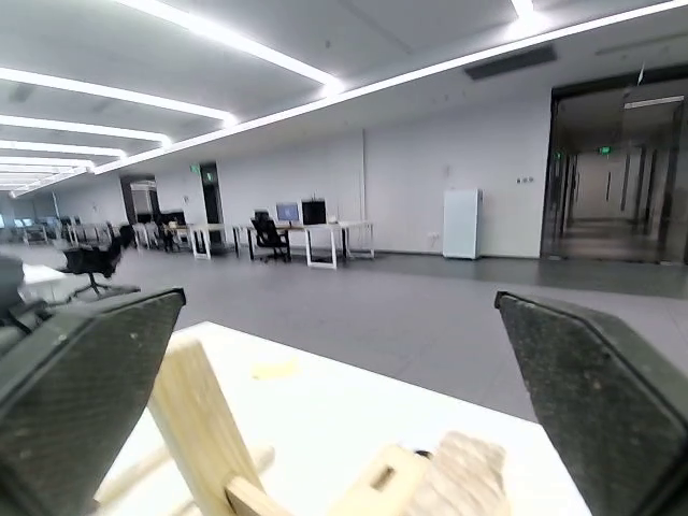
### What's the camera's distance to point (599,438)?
61 mm.

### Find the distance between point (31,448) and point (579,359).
97 mm.

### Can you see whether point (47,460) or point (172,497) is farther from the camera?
Point (172,497).

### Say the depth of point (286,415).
498 mm.

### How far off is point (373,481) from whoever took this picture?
354 mm.

